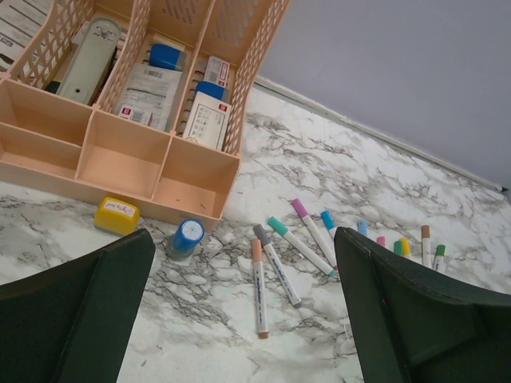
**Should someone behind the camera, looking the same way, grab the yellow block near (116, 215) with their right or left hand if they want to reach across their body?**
Right

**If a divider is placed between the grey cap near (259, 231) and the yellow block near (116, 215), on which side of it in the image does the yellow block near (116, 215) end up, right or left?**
Left

